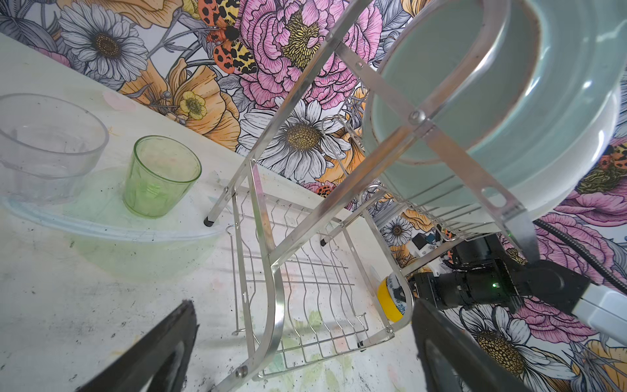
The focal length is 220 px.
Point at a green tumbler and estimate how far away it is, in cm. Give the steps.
Location: (159, 188)
Edges: (154, 217), (172, 139)
Apparent size = sqrt((172 - 154)^2 + (217 - 139)^2) = 80 px
Actual size ≈ 11.0 cm
Distance = focal length * actual size / apparent size = 220 * 11.0 / 80 = 30.2 cm
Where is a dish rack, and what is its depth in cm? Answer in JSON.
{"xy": [273, 268], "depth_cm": 21.6}
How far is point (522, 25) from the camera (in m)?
0.146
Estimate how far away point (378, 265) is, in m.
0.752
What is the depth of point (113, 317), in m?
0.233
